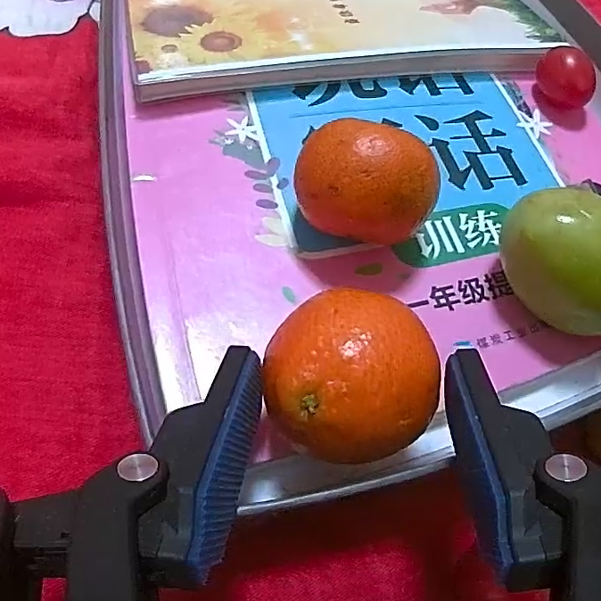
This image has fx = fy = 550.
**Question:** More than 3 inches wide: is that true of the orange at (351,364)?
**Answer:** No.

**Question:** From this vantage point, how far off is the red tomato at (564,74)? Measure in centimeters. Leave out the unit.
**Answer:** 22.9

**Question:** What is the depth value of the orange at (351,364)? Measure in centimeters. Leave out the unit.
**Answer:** 9.8

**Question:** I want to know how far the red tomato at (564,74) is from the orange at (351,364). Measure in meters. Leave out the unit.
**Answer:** 0.185

